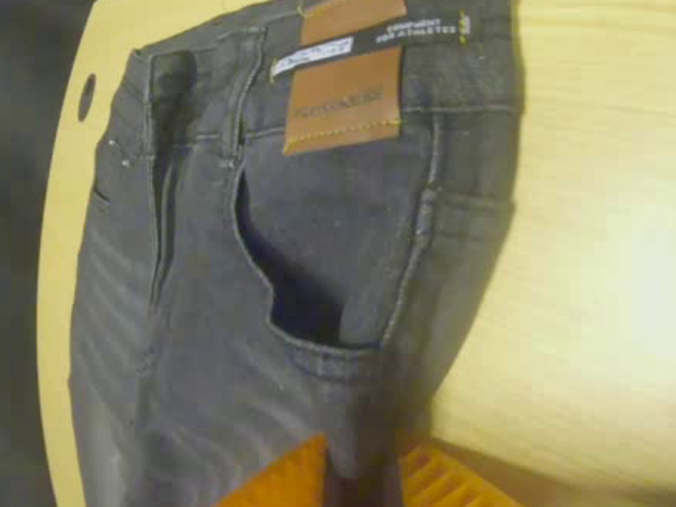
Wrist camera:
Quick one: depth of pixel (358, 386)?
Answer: 12.6 cm
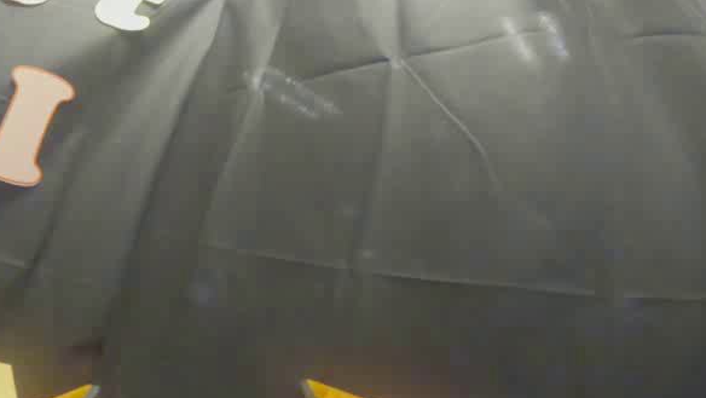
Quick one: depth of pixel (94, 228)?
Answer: 72.9 cm
